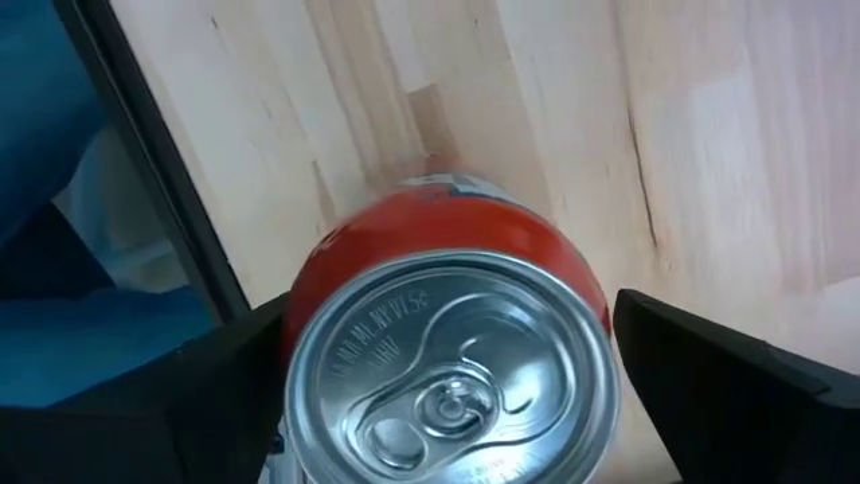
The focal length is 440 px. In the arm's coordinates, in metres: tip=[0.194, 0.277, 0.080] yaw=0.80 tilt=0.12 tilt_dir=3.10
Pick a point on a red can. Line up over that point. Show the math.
Red can: pixel (450, 370)
Spot straight below the gripper: (470, 318)
Error right in the picture ≈ -0.004 m
Error up in the picture ≈ 0.004 m
Picture right, in the arm's axes = (cos(yaw), sin(yaw)) = (cos(0.80), sin(0.80)) = (0.697, 0.717)
Picture up, in the arm's axes = (-sin(yaw), cos(yaw)) = (-0.717, 0.697)
Move = error right × picture right + error up × picture up = -0.004 × (0.697, 0.717) + 0.004 × (-0.717, 0.697) = (-0.006, 0.000) m
Target = tip + move = (0.194, 0.277) + (-0.006, 0.000) = (0.188, 0.277) m
Distance to move = √((-0.006)² + 0.000²) = 0.006 m
Lined up before moving (within 0.02 m)? 0.006 < 0.02, so yes
